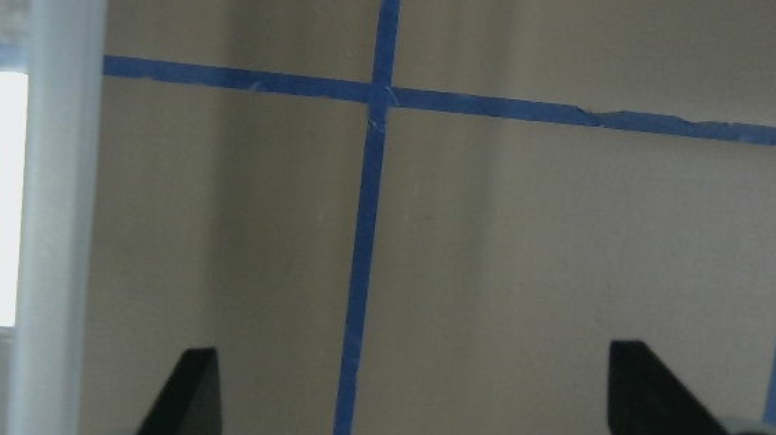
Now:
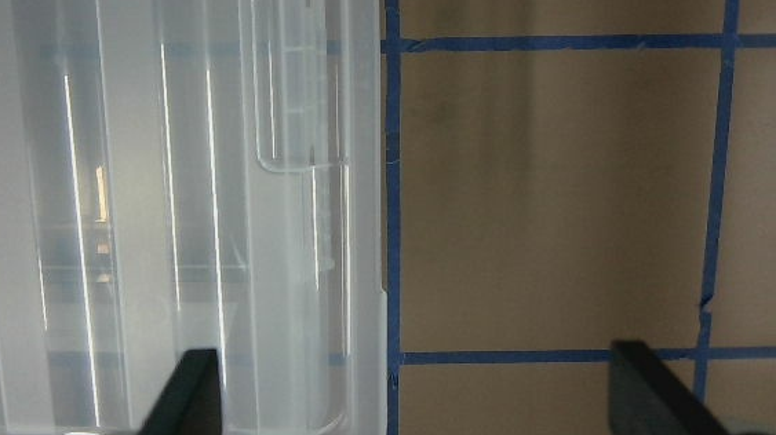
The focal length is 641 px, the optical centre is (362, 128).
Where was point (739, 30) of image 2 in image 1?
[394, 83]
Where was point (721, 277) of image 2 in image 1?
[359, 423]
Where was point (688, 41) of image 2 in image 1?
[322, 89]
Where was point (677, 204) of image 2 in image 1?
[299, 315]
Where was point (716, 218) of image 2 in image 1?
[353, 340]
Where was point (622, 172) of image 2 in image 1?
[223, 263]
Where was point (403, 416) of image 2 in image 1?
out of view
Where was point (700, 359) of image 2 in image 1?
out of view
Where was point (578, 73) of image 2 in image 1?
[163, 115]
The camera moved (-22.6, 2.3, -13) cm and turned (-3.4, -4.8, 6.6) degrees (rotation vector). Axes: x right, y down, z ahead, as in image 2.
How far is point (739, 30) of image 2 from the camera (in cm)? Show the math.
Same point in image 1: (394, 83)
Lens distortion: small
Corrected for the turn = (394, 83) rotated by (3.4, 4.8, -6.6) degrees = (441, 38)
Disparity in x = 441 - 739 = -298 px
Pixels from centre = 441 - 362 = 79 px
Depth = (focal length × move right - pixels from centre × move ahead) / disparity = (641 × (-22.6) - 79 × (-13)) / (-298) = (-14486.6 - (-1027)) / (-298) = -13459.6 / (-298) = 45.2 cm
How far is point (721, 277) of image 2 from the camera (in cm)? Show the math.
Same point in image 1: (359, 423)
Lens distortion: small
Corrected for the turn = (359, 423) rotated by (3.4, 4.8, -6.6) degrees = (443, 375)
Disparity in x = 443 - 721 = -278 px
Pixels from centre = 443 - 362 = 81 px
Depth = (focal length × move right - pixels from centre × move ahead) / disparity = (641 × (-22.6) - 81 × (-13)) / (-278) = (-14486.6 - (-1053)) / (-278) = -13433.6 / (-278) = 48.3 cm
